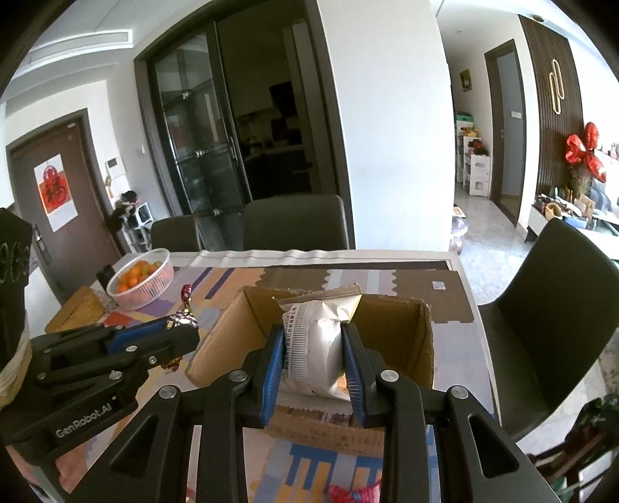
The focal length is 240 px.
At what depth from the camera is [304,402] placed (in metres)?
0.106

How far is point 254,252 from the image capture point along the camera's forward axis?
712 millimetres

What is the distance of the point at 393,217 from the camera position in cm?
128.9

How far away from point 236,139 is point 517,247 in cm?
252.7

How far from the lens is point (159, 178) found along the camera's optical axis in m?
1.601

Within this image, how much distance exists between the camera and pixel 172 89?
3.966 feet

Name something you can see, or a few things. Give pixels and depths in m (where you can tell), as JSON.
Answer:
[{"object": "red wrapper", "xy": [356, 493]}, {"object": "candy", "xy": [186, 306]}, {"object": "white snack packet", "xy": [317, 341], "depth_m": 0.102}, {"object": "open cardboard box", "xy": [395, 333], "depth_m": 0.269}]

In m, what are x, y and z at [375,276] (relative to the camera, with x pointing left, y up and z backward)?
(-0.140, -0.023, -0.523)

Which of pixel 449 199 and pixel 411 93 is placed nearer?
pixel 411 93

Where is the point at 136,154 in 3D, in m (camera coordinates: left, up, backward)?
(1.569, 0.994, -1.511)

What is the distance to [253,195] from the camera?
164.8 centimetres

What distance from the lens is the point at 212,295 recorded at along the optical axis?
56.1 centimetres

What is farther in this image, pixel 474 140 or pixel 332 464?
pixel 474 140

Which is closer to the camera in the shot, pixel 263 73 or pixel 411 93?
pixel 411 93

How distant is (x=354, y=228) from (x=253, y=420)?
139.1cm

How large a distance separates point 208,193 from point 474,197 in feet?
10.591

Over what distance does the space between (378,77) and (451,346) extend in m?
1.193

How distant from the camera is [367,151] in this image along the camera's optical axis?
1.120 metres
